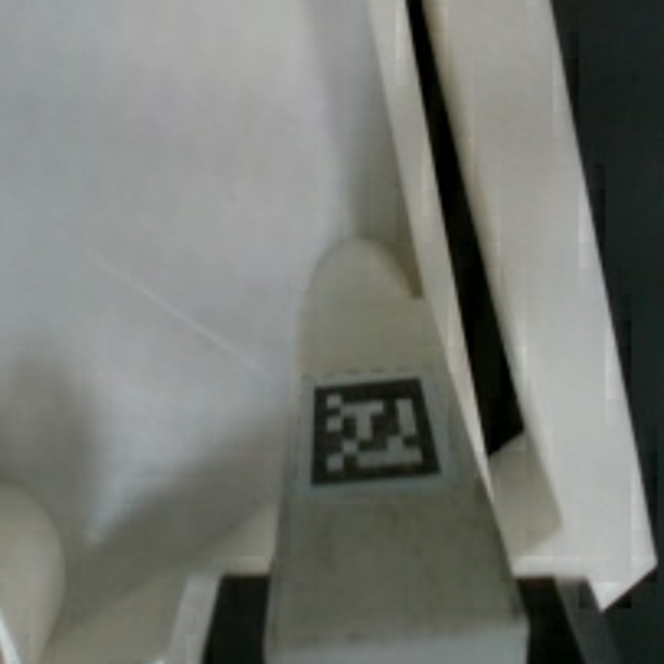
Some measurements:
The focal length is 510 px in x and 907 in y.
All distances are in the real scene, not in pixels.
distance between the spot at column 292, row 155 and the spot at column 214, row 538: 0.070 m
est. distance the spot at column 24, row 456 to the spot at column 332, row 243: 0.097 m
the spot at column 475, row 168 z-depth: 0.115 m
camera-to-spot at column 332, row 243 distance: 0.140 m
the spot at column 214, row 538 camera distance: 0.158 m
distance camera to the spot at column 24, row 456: 0.155 m
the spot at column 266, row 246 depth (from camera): 0.141 m
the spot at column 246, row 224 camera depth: 0.140 m
